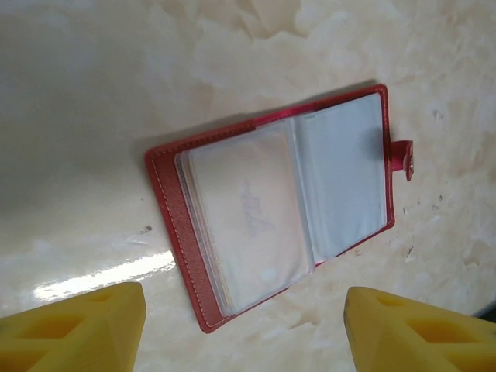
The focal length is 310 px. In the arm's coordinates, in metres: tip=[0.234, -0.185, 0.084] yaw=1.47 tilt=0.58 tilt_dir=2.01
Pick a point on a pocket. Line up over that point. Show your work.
Pocket: at (345, 179)
Spot straight below the gripper: (177, 235)
Error right in the image ≈ 0.104 m
Error up in the image ≈ 0.024 m
Image right, in the arm's axes = (cos(yaw), sin(yaw)) = (cos(1.47), sin(1.47)) = (0.101, 0.995)
Image up, in the arm's axes = (-sin(yaw), cos(yaw)) = (-0.995, 0.101)
Move = error right * image right + error up * image up = 0.104 * (0.101, 0.995) + 0.024 * (-0.995, 0.101) = (-0.013, 0.106) m
Goal = tip + move = (0.234, -0.185) + (-0.013, 0.106) = (0.221, -0.079) m
Length of the move = sqrt((-0.013)^2 + 0.106^2) = 0.107 m
Already lined up (within 0.02 m)? 0.107 >= 0.02, so no
